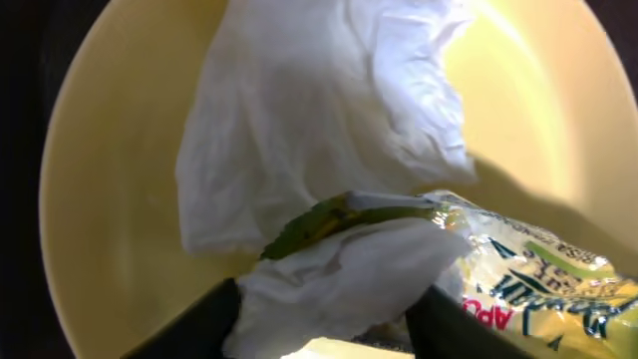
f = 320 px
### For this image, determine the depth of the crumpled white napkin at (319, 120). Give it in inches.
I'd estimate 3.9 inches.

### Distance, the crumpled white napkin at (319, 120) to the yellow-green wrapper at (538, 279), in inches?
Somewhere around 3.2 inches.

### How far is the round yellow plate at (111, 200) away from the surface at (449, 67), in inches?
roughly 4.7 inches

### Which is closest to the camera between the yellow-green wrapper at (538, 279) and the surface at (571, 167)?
The yellow-green wrapper at (538, 279), I think.

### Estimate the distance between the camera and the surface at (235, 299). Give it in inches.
About 3.4 inches.

